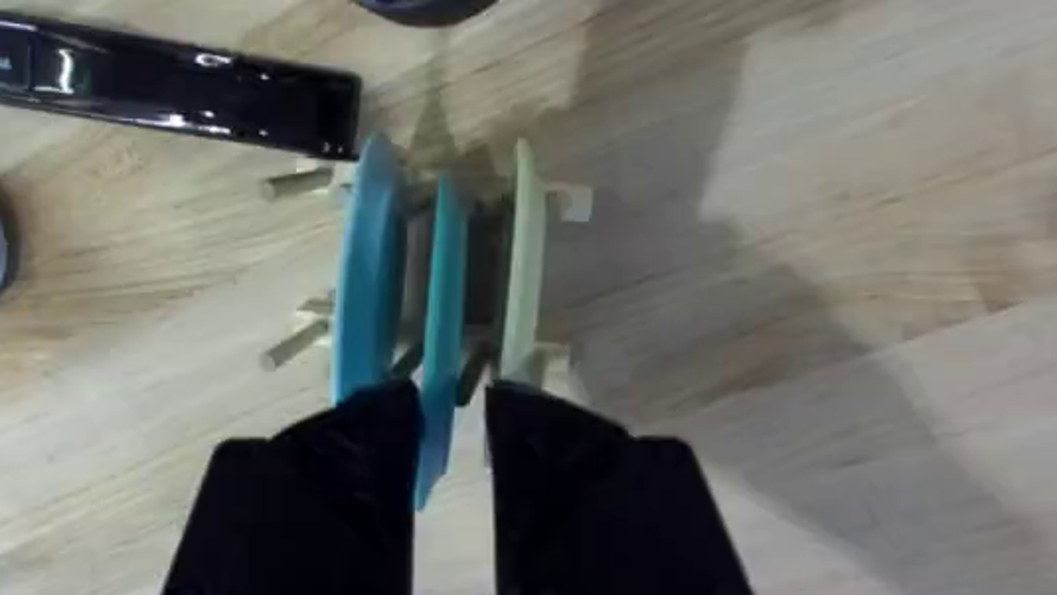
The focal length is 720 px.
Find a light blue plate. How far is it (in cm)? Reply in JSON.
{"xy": [370, 279], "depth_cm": 22.2}
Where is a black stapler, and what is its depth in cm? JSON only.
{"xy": [36, 62], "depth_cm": 27.9}
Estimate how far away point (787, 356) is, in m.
0.304
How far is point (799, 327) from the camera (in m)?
0.299
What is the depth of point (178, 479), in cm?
38.7
